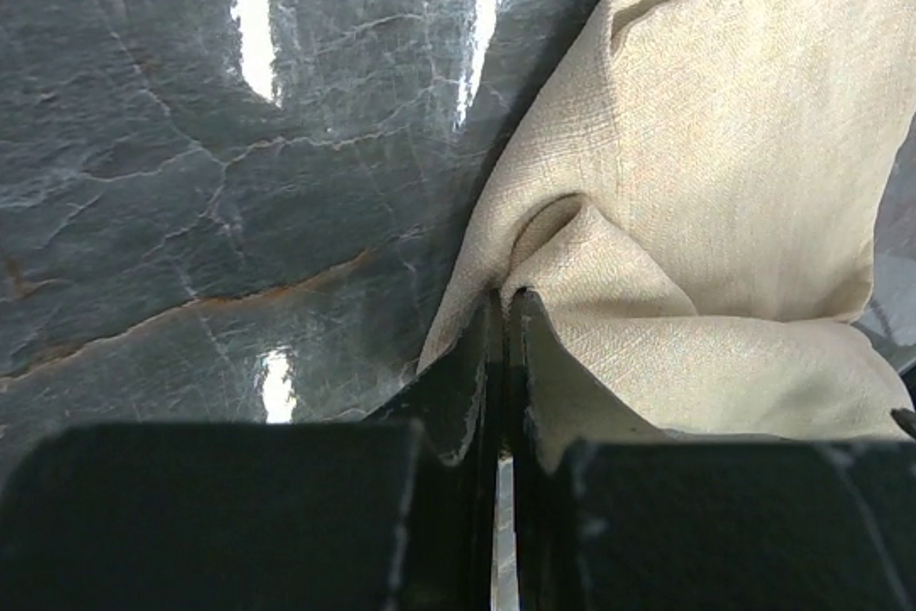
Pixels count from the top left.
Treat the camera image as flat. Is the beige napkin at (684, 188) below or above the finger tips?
above

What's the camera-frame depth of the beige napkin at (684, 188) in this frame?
7.3 inches

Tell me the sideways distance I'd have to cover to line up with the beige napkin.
right: 1.9 inches

